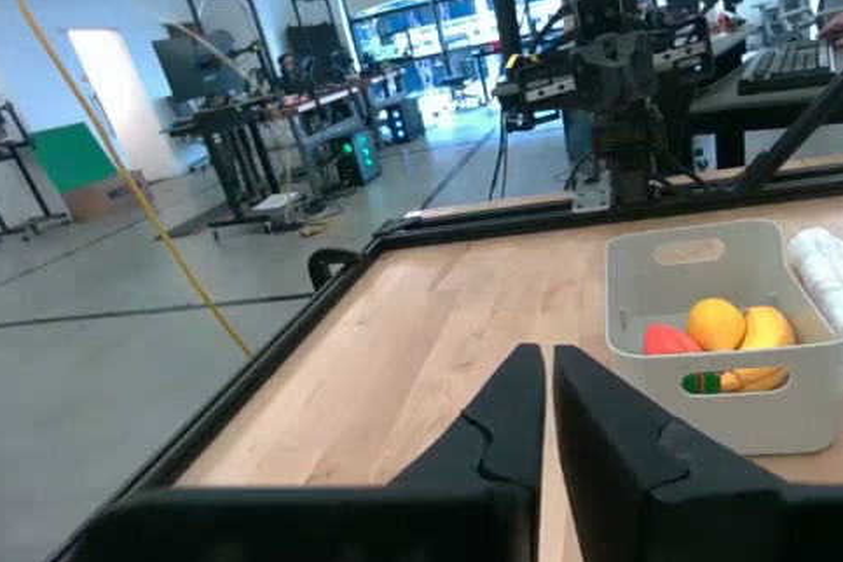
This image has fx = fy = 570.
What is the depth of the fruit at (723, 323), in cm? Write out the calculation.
Actual span ≈ 3.9 cm
Edge pixels: (688, 323), (744, 323)
Apparent span = 744 - 688 = 56 px
Depth = focal length · actual span / apparent span = 570 · 3.9 / 56 = 39.7 cm
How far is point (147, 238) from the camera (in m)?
4.84
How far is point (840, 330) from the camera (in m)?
0.40
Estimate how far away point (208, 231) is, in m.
4.58
